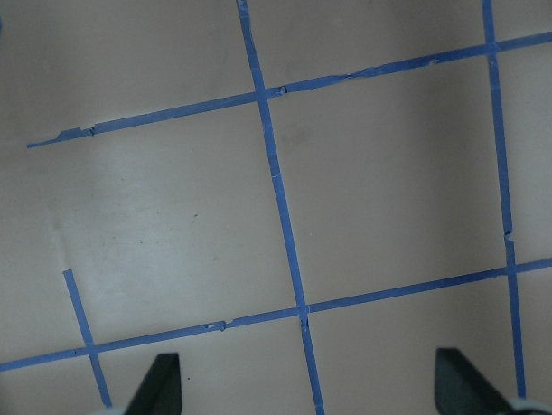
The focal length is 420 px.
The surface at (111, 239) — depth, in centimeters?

roughly 45.6 centimeters

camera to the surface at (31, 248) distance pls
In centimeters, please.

roughly 45.6 centimeters

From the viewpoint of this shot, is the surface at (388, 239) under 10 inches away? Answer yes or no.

no

